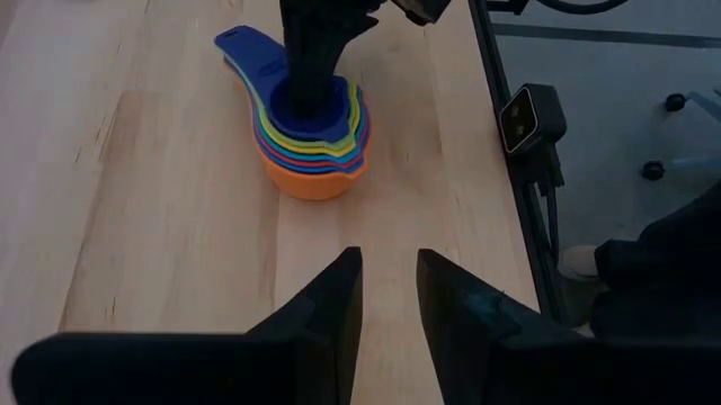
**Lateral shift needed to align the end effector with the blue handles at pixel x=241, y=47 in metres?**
0.098 metres left.

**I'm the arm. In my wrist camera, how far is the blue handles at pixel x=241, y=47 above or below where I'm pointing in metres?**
0.074 metres up.

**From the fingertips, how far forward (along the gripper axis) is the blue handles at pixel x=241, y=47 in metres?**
0.186 metres.

